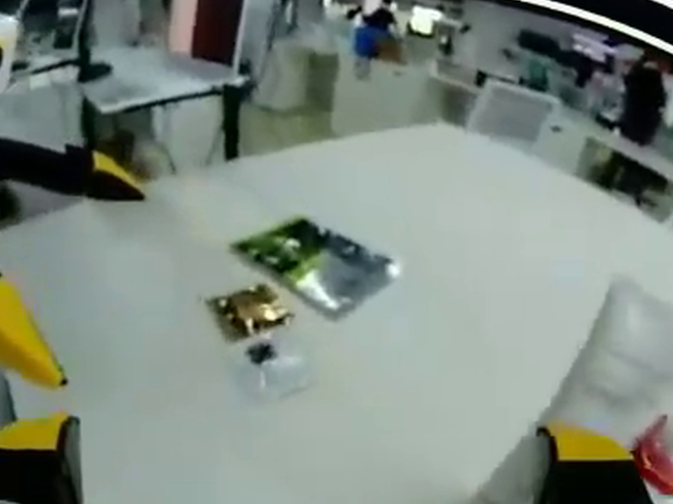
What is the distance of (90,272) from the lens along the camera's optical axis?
14.06 inches

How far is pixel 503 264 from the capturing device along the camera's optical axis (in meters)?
0.476

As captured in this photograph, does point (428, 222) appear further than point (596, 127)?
No

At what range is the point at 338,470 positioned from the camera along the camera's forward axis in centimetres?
23.2

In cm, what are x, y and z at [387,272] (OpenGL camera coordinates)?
(5.7, -2.2, -42.3)

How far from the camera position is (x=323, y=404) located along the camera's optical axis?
27.7cm

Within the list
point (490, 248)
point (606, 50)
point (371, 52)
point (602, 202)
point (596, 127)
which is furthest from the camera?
point (606, 50)

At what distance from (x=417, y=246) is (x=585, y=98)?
3.433 meters

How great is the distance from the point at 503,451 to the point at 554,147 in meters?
2.289

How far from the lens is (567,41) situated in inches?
122.97

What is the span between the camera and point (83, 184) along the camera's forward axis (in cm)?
21.0

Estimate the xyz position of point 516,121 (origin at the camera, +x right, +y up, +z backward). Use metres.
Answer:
(0.887, 0.630, -1.677)

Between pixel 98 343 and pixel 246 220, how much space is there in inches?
9.90

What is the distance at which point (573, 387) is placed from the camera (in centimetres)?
13.8

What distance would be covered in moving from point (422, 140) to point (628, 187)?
8.993 feet

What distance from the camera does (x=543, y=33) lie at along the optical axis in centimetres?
322.3

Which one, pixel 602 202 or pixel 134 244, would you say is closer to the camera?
pixel 134 244

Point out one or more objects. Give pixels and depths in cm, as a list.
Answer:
- pale translucent bottle (626,371): 11.9 cm
